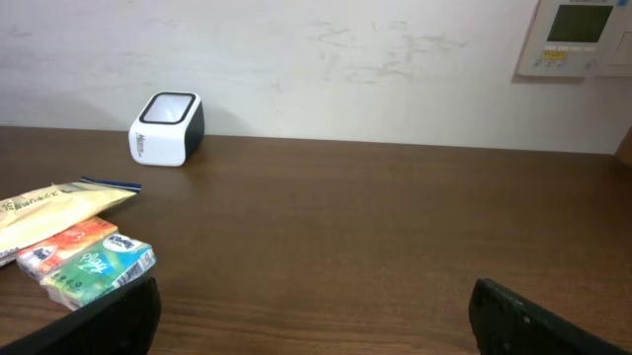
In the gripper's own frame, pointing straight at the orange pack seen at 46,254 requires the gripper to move down.
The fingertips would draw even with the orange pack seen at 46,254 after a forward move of 165 mm.
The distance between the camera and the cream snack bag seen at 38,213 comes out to 328 mm.
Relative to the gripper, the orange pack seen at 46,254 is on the left.
